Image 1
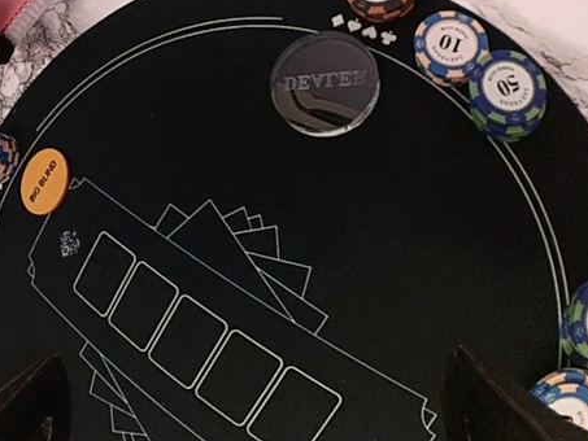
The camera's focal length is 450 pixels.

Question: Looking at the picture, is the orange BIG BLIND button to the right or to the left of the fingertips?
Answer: left

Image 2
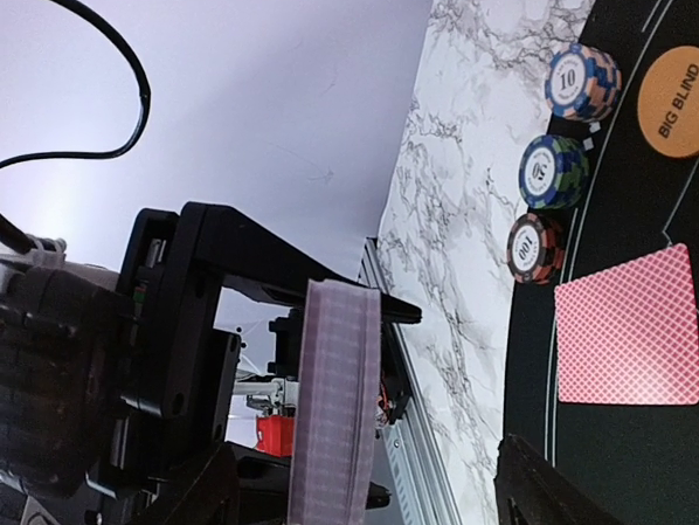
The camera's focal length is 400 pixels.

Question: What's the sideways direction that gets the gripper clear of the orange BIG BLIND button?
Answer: left

